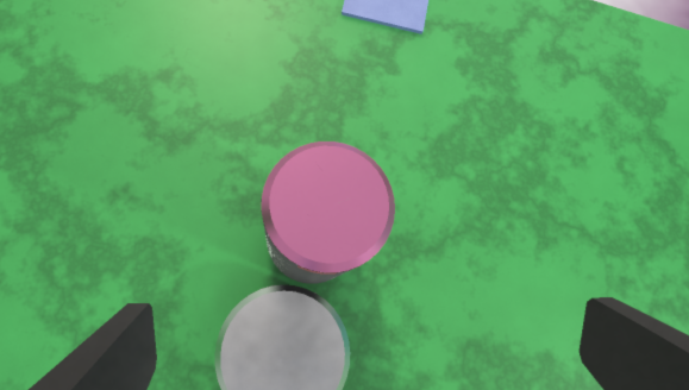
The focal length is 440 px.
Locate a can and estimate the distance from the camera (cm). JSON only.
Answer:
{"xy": [325, 211], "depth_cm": 21.2}

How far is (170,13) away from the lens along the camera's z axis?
1.172 ft

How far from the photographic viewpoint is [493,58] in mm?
391

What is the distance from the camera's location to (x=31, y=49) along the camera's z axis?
33.2 cm

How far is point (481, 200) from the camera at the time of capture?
35.8 cm

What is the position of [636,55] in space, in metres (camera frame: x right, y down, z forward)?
(0.260, -0.126, 0.413)

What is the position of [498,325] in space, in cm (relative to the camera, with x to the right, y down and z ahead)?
(11.1, 9.5, 33.6)

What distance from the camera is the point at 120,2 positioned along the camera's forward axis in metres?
0.353

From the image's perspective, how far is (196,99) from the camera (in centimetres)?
34.3

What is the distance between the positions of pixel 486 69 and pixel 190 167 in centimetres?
26.1

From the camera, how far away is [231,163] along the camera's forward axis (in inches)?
13.18

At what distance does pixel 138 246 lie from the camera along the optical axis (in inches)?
12.20
